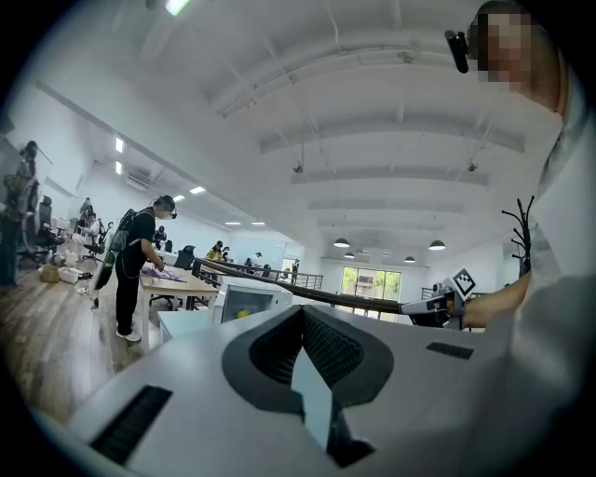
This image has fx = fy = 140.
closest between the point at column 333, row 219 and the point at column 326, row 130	The point at column 326, row 130
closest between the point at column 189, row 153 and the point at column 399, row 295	The point at column 189, row 153
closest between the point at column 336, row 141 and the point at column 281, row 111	The point at column 281, row 111
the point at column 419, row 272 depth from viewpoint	18.4ft
